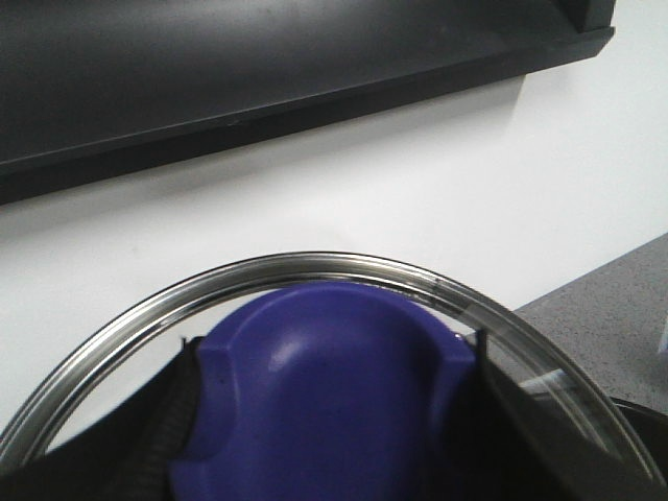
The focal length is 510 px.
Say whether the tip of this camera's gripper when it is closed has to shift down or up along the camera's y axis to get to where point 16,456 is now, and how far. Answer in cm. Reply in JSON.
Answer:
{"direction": "down", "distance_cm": 2.8}

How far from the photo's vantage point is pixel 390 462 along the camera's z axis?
0.10 m

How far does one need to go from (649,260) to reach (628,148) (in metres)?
0.17

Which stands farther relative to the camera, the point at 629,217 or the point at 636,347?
the point at 629,217

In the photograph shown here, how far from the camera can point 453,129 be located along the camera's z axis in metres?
0.45

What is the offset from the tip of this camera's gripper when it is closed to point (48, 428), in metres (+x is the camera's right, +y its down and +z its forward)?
(-0.079, 0.022, 0.029)

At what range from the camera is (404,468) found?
0.327 feet

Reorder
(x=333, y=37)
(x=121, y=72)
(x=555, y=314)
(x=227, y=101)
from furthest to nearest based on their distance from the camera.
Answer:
(x=555, y=314), (x=333, y=37), (x=227, y=101), (x=121, y=72)

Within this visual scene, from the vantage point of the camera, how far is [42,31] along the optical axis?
0.824ft

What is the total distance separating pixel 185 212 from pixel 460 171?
0.836 feet

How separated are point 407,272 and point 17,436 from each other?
0.416 feet

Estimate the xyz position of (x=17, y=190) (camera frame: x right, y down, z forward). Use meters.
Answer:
(-0.148, -0.018, 0.242)

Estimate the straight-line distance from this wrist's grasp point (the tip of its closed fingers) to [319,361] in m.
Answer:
0.008

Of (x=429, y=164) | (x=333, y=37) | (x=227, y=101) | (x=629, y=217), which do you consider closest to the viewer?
(x=227, y=101)

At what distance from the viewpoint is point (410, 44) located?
13.33 inches

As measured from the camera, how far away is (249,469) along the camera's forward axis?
96mm

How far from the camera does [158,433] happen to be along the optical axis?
73 millimetres

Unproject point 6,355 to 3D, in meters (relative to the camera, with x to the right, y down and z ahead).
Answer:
(-0.208, 0.080, 0.329)

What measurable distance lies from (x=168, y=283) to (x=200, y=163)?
9.0cm

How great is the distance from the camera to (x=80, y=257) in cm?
33.0

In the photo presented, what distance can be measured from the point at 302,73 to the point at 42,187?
152 mm

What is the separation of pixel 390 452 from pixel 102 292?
29.6cm

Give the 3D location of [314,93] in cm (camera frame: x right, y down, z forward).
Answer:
(-1.2, -8.1, 30.6)

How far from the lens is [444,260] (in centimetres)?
51.0

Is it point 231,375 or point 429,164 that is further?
point 429,164

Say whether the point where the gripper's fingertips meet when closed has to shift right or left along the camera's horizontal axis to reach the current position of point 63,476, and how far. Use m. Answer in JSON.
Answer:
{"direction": "left", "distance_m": 0.032}

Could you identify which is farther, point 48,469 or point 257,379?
point 257,379
